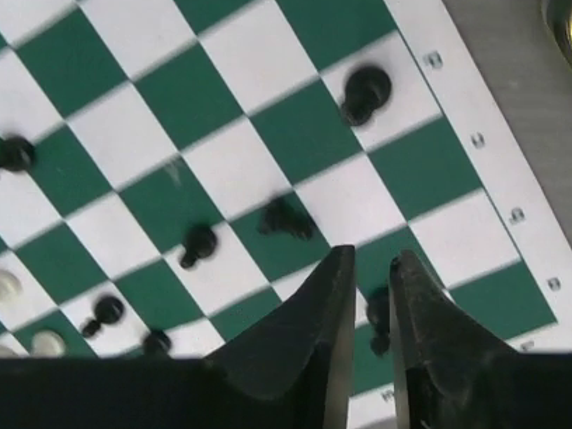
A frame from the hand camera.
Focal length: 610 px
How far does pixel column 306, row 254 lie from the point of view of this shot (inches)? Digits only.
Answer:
11.1
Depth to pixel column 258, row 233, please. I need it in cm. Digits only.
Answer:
28.4
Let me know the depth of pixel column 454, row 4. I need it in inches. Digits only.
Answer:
8.7
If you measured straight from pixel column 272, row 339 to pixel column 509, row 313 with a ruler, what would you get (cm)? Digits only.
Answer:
20.6
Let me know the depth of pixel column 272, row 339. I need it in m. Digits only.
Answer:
0.090
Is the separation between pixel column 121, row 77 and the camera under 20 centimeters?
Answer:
no
